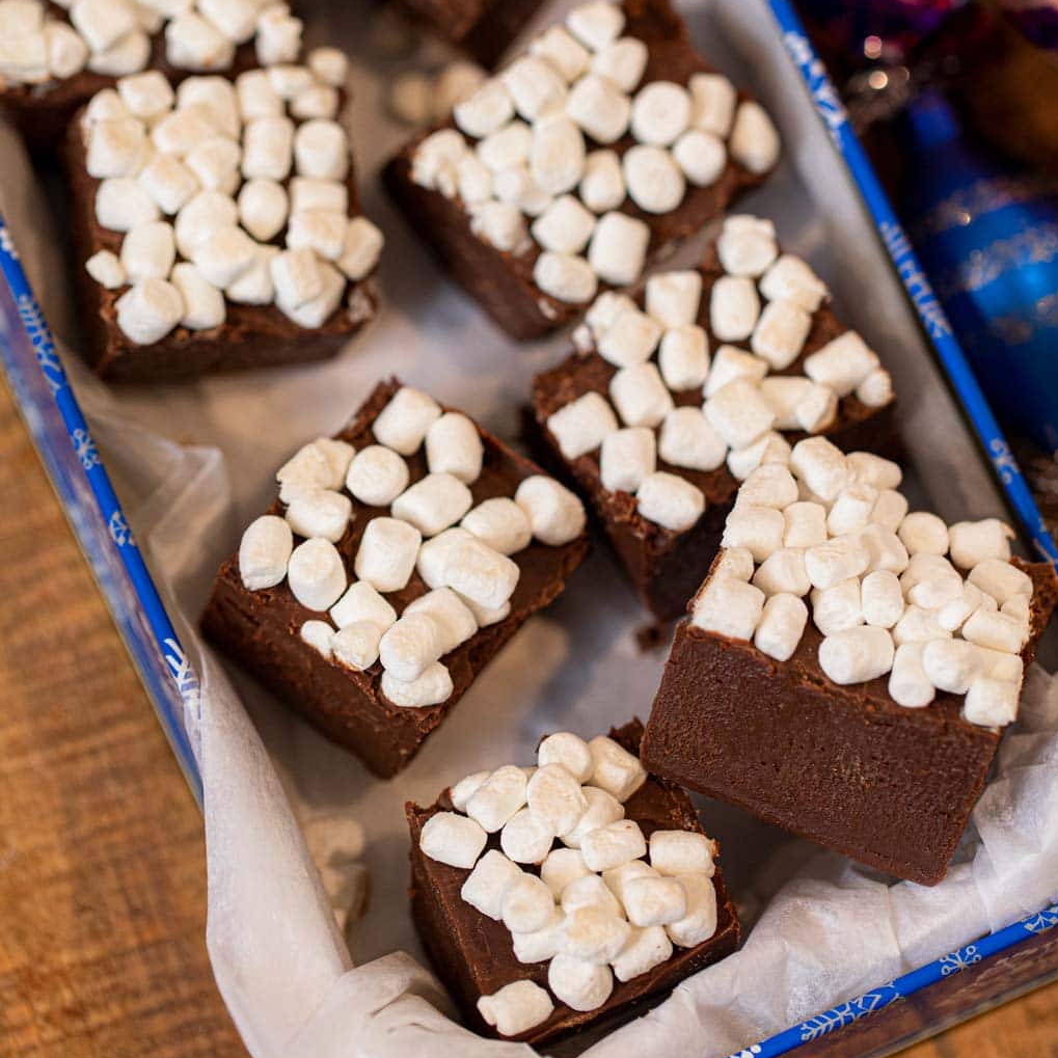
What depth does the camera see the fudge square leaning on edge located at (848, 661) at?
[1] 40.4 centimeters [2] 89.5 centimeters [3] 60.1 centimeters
[1]
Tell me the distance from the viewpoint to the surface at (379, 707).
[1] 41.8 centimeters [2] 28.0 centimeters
[1]
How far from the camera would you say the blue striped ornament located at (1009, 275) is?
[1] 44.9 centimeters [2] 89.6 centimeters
[1]
